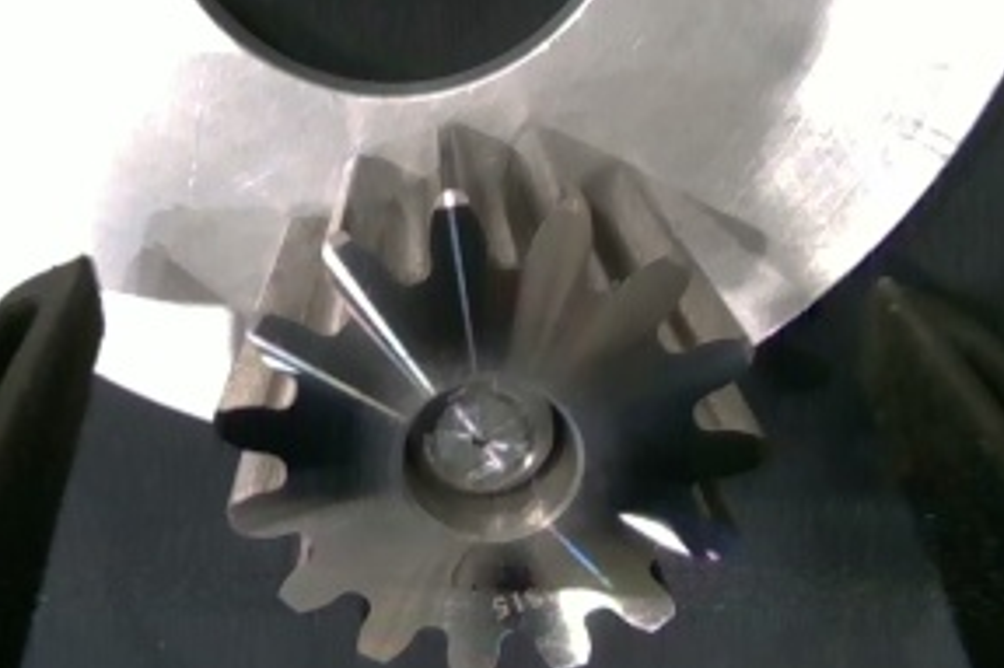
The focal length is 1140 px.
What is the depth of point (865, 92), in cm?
12.4
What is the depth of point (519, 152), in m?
0.124
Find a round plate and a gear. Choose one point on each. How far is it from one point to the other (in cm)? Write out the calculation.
Round plate: at (774, 61), depth ≈ 12.3 cm
Gear: at (470, 389), depth ≈ 10.8 cm
Offset in the image plane ≈ 4.9 cm
Depth offset = 12.3 − 10.8 = 1.5 cm
Straight-line distance = √(offset in the image plane² + depth offset²) = √(4.9² + 1.5²) = 5.1 cm
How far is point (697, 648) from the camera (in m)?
0.164
